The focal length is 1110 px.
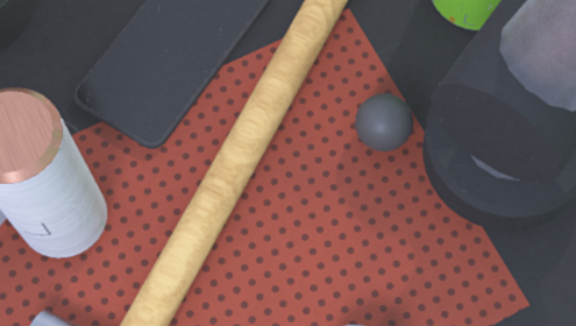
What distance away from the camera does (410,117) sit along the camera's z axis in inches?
26.88

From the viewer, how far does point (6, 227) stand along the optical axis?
27.28 inches

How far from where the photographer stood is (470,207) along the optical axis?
0.661 metres

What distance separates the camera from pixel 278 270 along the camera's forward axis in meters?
0.677

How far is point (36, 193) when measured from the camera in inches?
22.97

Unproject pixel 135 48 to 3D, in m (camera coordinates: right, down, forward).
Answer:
(-0.099, -0.074, 0.728)

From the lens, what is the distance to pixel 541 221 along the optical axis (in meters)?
0.671

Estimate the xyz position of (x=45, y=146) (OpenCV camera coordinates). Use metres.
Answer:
(-0.121, -0.008, 0.566)

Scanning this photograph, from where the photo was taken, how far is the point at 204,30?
2.400 feet

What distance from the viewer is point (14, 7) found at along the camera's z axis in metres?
0.718

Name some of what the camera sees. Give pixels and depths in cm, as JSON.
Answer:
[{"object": "hammer", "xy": [198, 228], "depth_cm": 66.2}, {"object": "ball", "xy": [384, 122], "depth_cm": 67.4}, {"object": "can", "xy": [33, 171], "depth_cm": 56.4}]
